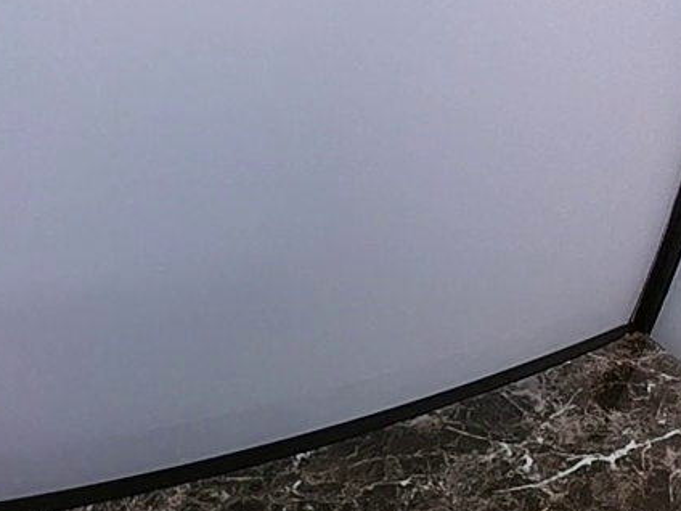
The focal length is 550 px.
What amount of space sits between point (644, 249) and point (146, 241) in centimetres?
68.0

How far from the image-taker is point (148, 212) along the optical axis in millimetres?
347

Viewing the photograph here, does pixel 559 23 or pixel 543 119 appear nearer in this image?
pixel 559 23

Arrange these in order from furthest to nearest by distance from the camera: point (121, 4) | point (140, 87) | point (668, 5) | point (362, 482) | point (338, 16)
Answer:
point (668, 5) > point (362, 482) > point (338, 16) > point (140, 87) > point (121, 4)

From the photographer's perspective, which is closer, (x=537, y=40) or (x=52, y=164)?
(x=52, y=164)

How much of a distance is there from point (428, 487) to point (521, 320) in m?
0.256

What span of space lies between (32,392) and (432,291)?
1.183 feet

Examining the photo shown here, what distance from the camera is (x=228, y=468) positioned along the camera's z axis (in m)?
0.447

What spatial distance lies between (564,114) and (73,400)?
51.4 cm

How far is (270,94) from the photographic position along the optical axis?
35.6 cm

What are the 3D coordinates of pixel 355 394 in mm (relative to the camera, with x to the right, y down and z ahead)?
(16, 136, 529)

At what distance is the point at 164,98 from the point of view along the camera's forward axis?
321 millimetres

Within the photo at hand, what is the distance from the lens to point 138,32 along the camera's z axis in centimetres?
29.5

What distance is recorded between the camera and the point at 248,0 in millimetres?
320

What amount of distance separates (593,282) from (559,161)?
0.219m

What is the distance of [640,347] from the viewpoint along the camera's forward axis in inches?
27.29

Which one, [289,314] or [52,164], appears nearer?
[52,164]

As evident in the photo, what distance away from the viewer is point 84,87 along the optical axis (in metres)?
0.292

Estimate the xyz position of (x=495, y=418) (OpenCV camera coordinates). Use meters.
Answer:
(0.162, 0.166, 0.537)

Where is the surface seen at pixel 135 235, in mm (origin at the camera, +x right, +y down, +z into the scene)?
(-136, -14, 349)

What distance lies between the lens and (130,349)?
38.2cm

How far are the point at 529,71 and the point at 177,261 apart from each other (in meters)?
0.345

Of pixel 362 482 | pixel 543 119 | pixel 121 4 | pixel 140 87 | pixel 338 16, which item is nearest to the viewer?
pixel 121 4
